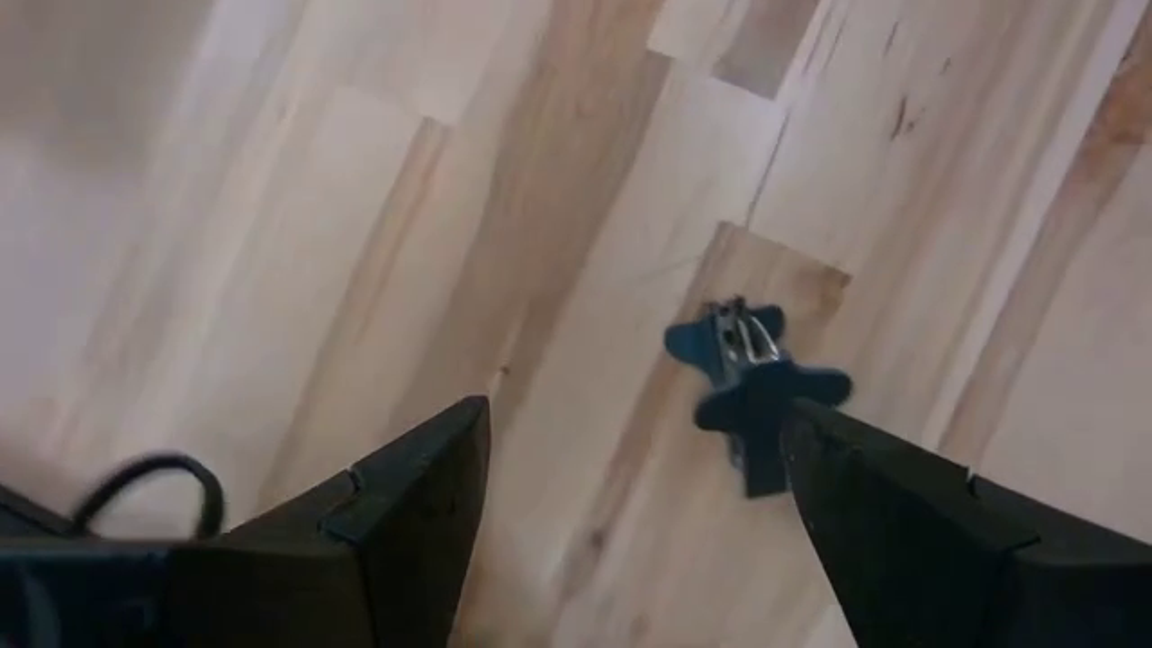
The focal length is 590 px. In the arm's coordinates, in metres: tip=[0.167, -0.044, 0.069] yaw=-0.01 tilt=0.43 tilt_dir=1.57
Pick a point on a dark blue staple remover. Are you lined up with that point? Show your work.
Dark blue staple remover: pixel (742, 324)
Where the gripper would land: (614, 409)
Offset right in the image: about 0.037 m
Offset up in the image: about 0.024 m
Image right, in the arm's axes = (cos(yaw), sin(yaw)) = (cos(-0.01), sin(-0.01)) = (1.000, -0.010)
Image up, in the arm's axes = (-sin(yaw), cos(yaw)) = (0.010, 1.000)
Move = offset right * image right + offset up * image up = 0.037 * (1.000, -0.010) + 0.024 * (0.010, 1.000) = (0.037, 0.024) m
Target = tip + move = (0.167, -0.044) + (0.037, 0.024) = (0.204, -0.020) m
Distance to move = sqrt(0.037^2 + 0.024^2) = 0.044 m
Lined up (within 0.02 m)? 0.044 >= 0.02, so no
